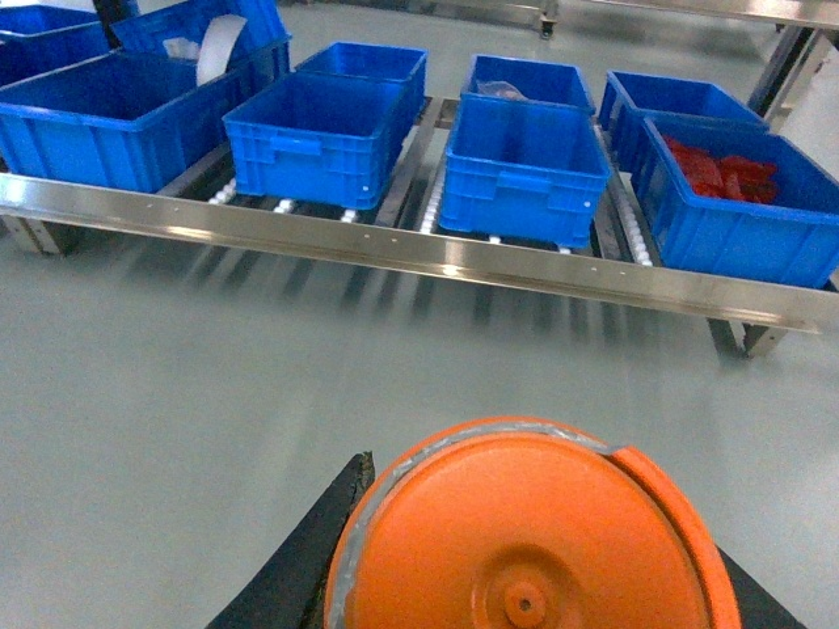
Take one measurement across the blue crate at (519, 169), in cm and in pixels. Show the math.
Physical size ≈ 30.8 cm
Edges: (448, 159), (606, 182)
Size in pixels = √((606 − 448)² + (182 − 159)²) = 160 px
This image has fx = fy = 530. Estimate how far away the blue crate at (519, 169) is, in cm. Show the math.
Depth = focal length × physical size / size in pixels = 530 × 30.8 / 160 = 102.0 cm
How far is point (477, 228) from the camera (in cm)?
110.4
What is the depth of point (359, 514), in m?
0.070
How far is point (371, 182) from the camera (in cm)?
112.4
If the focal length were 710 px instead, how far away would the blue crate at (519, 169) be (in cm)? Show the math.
Depth = focal length × physical size / size in pixels = 710 × 30.8 / 160 = 136.7 cm
